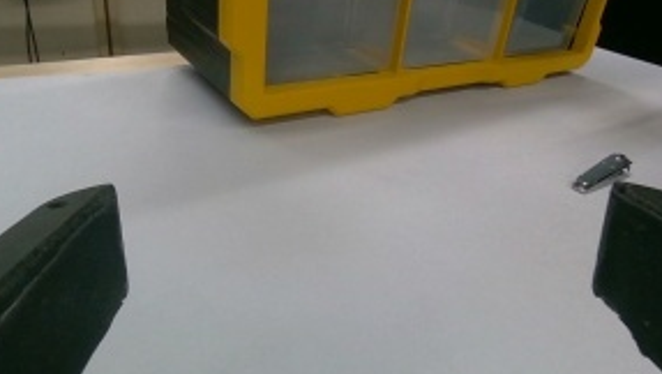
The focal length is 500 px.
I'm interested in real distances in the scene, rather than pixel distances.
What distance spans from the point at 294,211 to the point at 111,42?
1.562m

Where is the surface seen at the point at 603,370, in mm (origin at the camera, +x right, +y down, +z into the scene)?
(103, 69, 195)

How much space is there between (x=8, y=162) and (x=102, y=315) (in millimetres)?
240

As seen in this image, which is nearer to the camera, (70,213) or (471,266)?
(70,213)

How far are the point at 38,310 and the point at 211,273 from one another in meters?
0.154

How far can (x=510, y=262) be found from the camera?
246 millimetres

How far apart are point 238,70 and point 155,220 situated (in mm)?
118

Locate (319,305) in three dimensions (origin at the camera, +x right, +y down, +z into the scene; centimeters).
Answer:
(-0.5, 4.8, 20.6)

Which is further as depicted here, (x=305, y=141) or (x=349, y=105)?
(x=349, y=105)

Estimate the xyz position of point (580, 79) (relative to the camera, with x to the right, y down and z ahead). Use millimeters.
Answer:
(251, -108, 511)

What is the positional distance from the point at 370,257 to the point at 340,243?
0.052 ft

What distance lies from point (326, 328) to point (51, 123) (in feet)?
0.764

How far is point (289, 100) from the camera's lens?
33.8 centimetres

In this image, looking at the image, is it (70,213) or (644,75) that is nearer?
(70,213)

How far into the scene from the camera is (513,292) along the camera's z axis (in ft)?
0.747

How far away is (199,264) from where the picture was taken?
0.719 feet

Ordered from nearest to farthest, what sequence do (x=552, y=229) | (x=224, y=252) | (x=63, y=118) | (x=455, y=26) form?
(x=224, y=252), (x=552, y=229), (x=63, y=118), (x=455, y=26)

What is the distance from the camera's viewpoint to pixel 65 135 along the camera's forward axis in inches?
11.87

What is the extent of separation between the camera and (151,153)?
0.296 meters

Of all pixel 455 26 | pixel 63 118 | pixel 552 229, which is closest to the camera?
pixel 552 229

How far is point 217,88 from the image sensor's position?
386 mm

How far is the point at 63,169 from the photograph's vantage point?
26.9 cm

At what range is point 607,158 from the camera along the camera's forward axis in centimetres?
33.5
